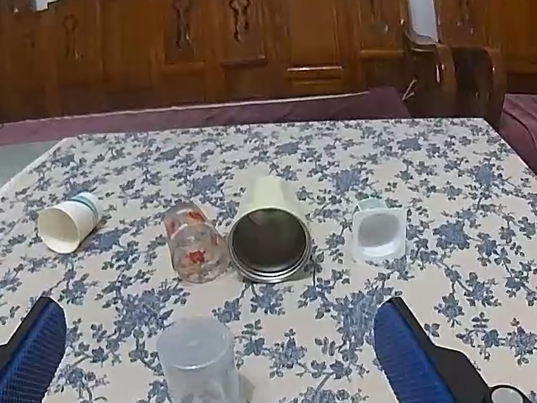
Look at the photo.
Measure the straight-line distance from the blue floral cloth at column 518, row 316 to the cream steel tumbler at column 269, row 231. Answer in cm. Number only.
28.7
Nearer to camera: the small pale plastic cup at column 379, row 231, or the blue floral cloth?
blue floral cloth
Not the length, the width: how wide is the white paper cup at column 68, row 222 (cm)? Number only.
6.5
